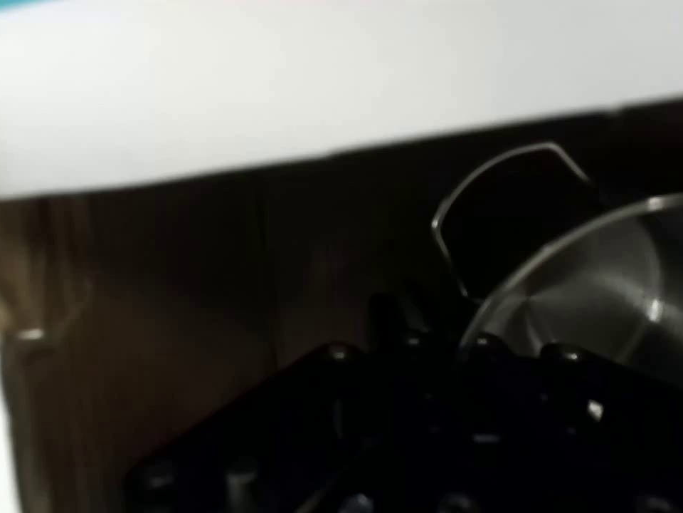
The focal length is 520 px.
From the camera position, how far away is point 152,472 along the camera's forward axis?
0.270ft

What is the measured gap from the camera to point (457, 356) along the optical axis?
12.7 cm

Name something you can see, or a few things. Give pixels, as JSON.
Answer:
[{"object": "silver pot", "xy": [677, 284]}]

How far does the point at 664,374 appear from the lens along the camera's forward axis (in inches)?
7.25

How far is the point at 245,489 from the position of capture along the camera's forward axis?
0.275 ft

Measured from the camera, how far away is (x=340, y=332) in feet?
0.750

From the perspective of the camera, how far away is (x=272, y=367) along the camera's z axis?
226 mm

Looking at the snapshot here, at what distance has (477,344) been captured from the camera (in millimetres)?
129

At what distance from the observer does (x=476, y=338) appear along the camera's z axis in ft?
0.434
